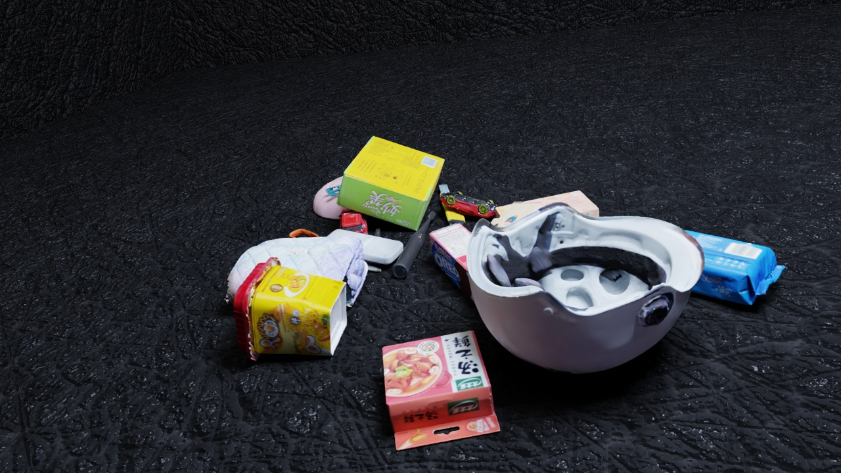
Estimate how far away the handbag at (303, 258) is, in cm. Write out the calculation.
Edge pixels: (232, 267), (367, 272)
True size parallel to the image plane: about 20.7 cm
Apparent size = sqrt((367 - 232)^2 + (272 - 267)^2) = 135 px
Focal length: about 600 px
Depth = focal length * true size / apparent size = 600 * 20.7 / 135 = 92.0 cm
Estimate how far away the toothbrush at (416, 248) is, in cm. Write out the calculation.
Edge pixels: (432, 210), (396, 278)
True size parallel to the image plane: about 12.9 cm
Apparent size = sqrt((432 - 396)^2 + (278 - 210)^2) = 77 px
Depth = focal length * true size / apparent size = 600 * 12.9 / 77 = 100.5 cm
